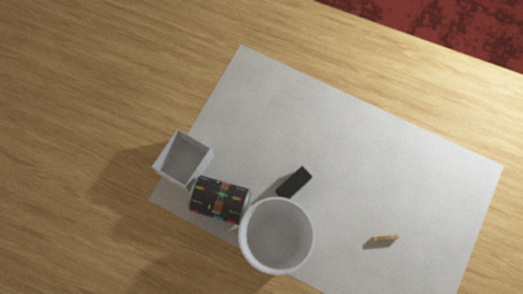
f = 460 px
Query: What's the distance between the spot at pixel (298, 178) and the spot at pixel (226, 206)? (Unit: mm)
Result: 159 mm.
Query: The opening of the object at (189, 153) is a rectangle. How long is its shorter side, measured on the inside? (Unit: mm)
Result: 76 mm.
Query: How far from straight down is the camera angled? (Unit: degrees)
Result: 17 degrees.
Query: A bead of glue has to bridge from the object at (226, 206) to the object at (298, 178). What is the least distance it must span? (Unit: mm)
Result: 49 mm.
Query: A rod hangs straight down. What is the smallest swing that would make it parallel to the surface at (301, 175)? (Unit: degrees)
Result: 90 degrees.
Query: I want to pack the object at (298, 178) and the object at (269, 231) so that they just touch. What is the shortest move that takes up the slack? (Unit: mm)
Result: 20 mm.
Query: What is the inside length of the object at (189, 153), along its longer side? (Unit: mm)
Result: 88 mm.
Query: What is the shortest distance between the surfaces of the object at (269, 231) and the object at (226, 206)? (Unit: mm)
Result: 10 mm.
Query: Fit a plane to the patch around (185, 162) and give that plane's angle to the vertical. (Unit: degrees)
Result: 90 degrees.
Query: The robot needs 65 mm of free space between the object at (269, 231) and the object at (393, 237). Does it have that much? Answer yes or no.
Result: Yes.
